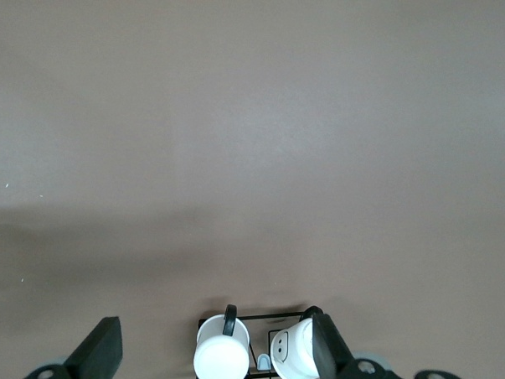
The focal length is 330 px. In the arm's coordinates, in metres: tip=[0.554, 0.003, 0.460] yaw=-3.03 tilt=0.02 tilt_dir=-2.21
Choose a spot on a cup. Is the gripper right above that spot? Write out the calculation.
Cup: at (223, 339)
Where the gripper would land: (227, 210)
Offset right in the image ≈ -0.009 m
Offset up in the image ≈ -0.184 m
Image right, in the arm's axes = (cos(yaw), sin(yaw)) = (cos(-3.03), sin(-3.03)) = (-0.994, -0.111)
Image up, in the arm's axes = (-sin(yaw), cos(yaw)) = (0.111, -0.994)
Move = offset right × image right + offset up × image up = -0.009 × (-0.994, -0.111) + (-0.184) × (0.111, -0.994) = (-0.011, 0.184) m
New position = tip + move = (0.554, 0.003) + (-0.011, 0.184) = (0.543, 0.187) m
Length of the move = √((-0.011)² + 0.184²) = 0.184 m
Lined up (within 0.02 m)? 0.184 ≥ 0.02, so no
